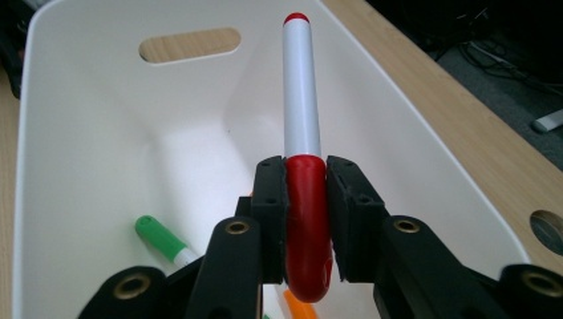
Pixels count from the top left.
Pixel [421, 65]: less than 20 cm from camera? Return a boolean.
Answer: False
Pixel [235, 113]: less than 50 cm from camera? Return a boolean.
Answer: True
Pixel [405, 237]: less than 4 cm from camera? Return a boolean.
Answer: False
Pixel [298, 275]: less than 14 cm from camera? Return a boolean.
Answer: True
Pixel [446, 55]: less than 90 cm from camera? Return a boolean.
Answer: False
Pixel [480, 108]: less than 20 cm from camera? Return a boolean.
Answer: False
